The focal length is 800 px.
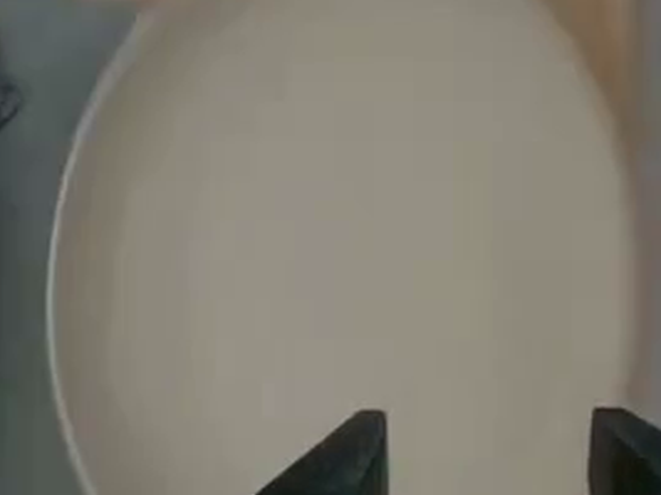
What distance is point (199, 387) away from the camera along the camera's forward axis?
0.930 ft

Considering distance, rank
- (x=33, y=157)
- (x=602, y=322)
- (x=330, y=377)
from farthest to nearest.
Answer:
(x=33, y=157) > (x=330, y=377) > (x=602, y=322)

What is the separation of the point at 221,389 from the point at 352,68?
116 mm

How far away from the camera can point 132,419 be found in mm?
274

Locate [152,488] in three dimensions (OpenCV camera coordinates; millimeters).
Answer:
(-58, 80, 267)

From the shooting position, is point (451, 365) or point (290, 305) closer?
point (451, 365)

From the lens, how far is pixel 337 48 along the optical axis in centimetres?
25.4

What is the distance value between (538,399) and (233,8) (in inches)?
5.96

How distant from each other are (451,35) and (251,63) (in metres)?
0.07

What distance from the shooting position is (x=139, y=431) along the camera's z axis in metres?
0.27

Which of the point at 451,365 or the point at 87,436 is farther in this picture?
the point at 87,436

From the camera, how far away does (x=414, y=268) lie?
0.23 metres

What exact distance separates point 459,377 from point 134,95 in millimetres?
140

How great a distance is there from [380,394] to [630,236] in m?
0.09

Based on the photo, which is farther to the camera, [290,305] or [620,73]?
[290,305]

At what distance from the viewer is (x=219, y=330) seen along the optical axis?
28.3 cm

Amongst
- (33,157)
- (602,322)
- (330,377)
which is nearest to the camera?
(602,322)

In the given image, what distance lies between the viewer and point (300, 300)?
0.26m

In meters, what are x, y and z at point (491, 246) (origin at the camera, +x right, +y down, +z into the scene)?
(0.045, 0.000, 0.219)

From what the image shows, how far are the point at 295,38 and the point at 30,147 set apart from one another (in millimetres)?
2033

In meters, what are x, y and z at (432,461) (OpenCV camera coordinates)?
(0.029, 0.062, 0.225)

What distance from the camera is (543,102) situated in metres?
0.21

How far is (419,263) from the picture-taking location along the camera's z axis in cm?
23.4
